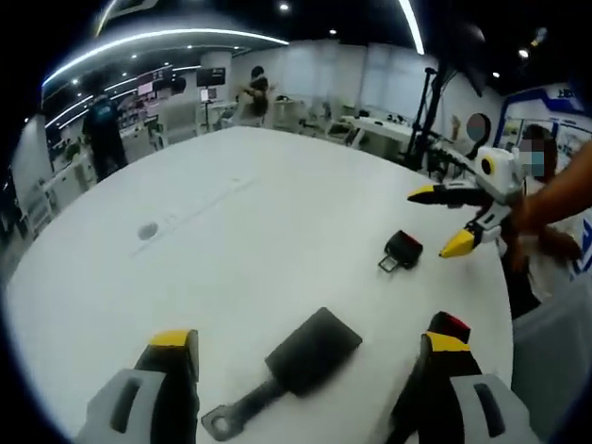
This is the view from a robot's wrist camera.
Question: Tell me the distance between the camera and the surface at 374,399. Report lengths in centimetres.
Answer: 11.2

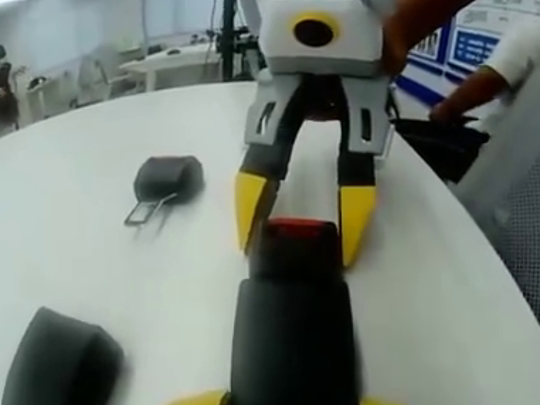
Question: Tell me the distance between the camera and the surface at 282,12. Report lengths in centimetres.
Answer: 15.6

